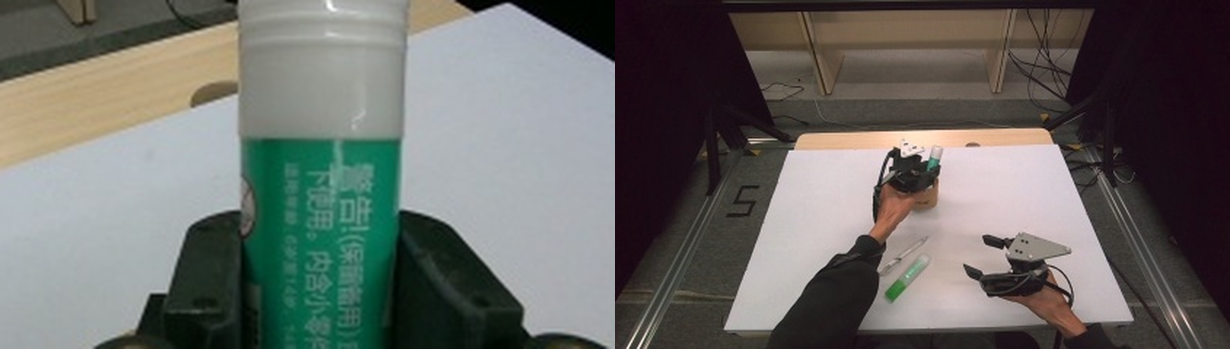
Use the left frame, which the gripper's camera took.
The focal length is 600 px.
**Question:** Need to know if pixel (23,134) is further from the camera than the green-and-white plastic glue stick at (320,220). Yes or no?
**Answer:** Yes

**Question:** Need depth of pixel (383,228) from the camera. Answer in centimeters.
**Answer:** Pixel (383,228) sits about 8 cm away.

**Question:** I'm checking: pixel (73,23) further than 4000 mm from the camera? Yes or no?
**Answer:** No

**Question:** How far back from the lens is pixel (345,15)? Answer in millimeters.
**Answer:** About 79 mm.

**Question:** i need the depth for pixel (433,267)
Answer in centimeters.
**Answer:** I'd estimate 8 cm.

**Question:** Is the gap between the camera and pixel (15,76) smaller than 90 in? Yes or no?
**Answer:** Yes

